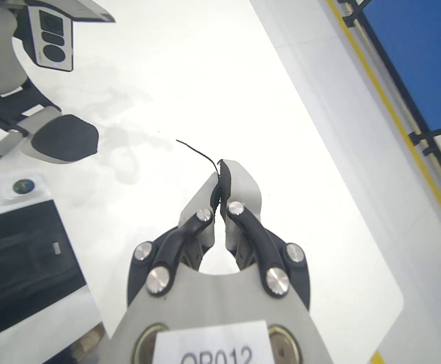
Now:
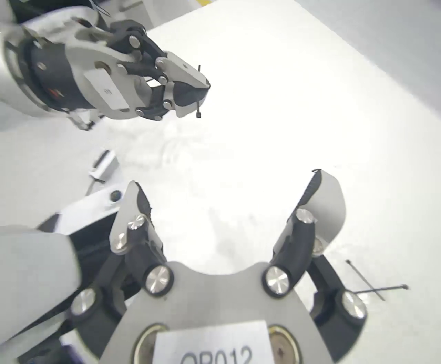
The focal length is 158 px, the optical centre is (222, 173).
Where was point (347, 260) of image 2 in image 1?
hidden
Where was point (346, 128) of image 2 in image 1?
[283, 163]
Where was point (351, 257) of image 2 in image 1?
hidden
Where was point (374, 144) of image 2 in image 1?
[298, 180]
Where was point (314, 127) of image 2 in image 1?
[261, 158]
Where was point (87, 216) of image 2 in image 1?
out of view
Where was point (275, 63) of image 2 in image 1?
[239, 88]
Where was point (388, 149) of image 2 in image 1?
[306, 184]
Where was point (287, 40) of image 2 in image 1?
[253, 67]
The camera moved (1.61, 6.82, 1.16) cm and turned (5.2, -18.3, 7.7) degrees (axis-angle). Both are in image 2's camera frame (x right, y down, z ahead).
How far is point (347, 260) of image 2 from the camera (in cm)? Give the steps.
Same point in image 1: hidden, so can't triangulate
Estimated depth ≈ 24.4 cm
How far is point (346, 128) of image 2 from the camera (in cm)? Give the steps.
Same point in image 1: (283, 163)
Lens distortion: small
With the camera's turn undone = (283, 163) rotated by (-5.2, 18.3, -7.7) degrees = (350, 163)
Parallax in y = 163 − 128 = 35 px
Pixels from centre = 163 − 173 = -10 px
Depth = (focal length × move down − pixels from centre × move ahead) ÷ parallax = (158 × 6.82 − (-10) × 1.16) ÷ 35 = (1077.56 − (-11.6)) ÷ 35 = 1089.16 ÷ 35 = 31.1 cm
